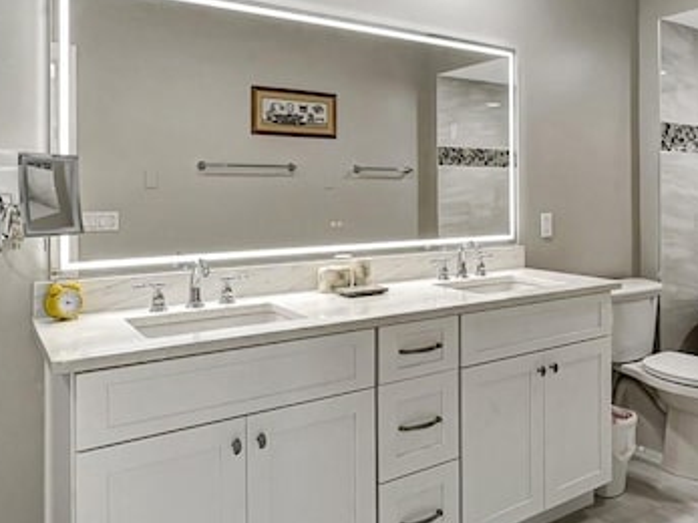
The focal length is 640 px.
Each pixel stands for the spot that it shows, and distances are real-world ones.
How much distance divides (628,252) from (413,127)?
58.7 inches

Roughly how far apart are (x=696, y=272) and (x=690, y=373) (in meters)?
0.95

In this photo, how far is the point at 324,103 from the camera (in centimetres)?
240

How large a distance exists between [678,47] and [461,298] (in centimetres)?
222

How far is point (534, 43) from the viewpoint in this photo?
9.42 ft

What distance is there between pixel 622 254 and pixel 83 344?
263 centimetres

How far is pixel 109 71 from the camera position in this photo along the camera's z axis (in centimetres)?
206

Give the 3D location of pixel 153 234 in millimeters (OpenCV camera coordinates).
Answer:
(-605, -91, 2158)

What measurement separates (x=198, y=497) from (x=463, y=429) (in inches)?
33.0

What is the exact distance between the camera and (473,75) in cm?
274

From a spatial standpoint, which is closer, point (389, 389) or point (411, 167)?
point (389, 389)

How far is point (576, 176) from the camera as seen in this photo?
3047 mm

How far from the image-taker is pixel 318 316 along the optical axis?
187cm

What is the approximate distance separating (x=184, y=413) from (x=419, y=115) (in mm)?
1546

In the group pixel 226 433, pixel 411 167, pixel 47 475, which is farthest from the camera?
pixel 411 167

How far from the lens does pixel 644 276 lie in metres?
3.27

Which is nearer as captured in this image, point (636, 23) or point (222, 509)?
point (222, 509)

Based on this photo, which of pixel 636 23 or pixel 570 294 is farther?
pixel 636 23

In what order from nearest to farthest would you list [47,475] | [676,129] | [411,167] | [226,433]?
[226,433]
[47,475]
[411,167]
[676,129]

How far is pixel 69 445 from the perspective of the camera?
159 cm

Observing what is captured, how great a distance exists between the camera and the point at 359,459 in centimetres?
187

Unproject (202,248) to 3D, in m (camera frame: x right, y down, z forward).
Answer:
(-0.47, -0.05, 2.22)

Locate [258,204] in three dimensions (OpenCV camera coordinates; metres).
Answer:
(-0.30, -0.20, 2.31)
